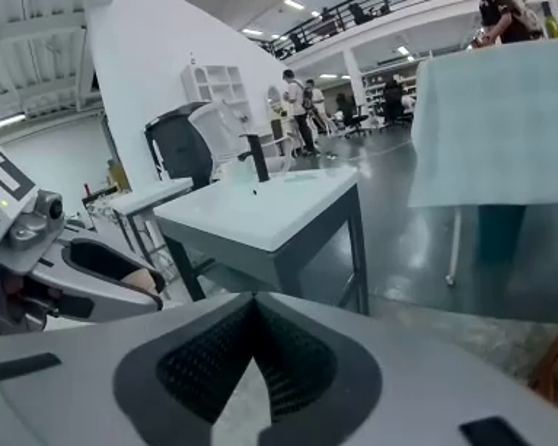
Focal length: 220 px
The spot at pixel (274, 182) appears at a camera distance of 0.74 m.
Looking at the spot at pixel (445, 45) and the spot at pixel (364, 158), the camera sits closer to the spot at pixel (364, 158).
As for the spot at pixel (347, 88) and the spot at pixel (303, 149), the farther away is the spot at pixel (347, 88).
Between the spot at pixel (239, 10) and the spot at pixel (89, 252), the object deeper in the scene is the spot at pixel (239, 10).
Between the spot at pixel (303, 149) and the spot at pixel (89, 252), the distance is 4.15 m.
